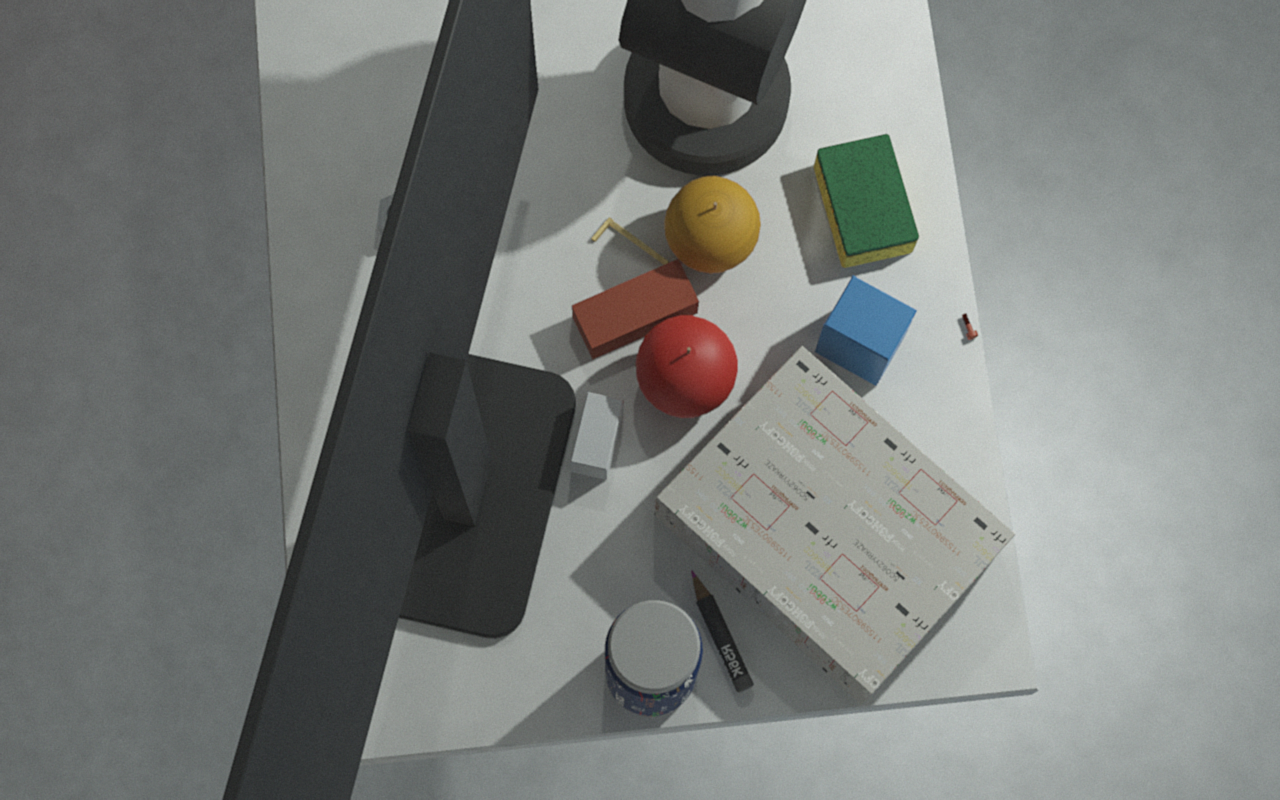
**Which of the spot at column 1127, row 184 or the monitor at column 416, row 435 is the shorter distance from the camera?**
monitor at column 416, row 435

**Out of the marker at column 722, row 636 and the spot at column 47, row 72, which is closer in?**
marker at column 722, row 636

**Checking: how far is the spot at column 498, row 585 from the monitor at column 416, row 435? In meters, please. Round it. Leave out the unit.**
0.3

